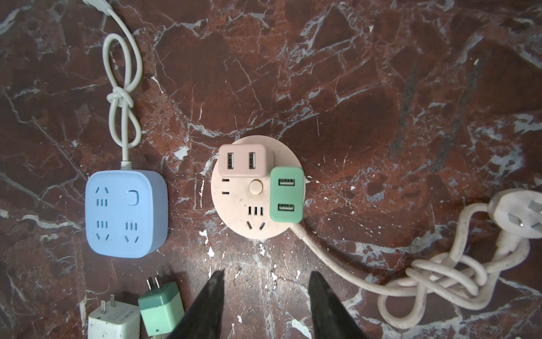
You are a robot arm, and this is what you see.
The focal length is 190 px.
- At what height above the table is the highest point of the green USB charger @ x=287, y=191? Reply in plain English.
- Its top is 7.5 centimeters up.
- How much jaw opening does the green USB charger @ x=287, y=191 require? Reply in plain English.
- I'd put it at 2.6 centimeters.
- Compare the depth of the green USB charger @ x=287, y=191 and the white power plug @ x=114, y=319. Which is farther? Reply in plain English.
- the white power plug
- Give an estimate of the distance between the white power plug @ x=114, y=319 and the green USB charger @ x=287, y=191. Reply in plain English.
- They're about 27.3 centimeters apart.
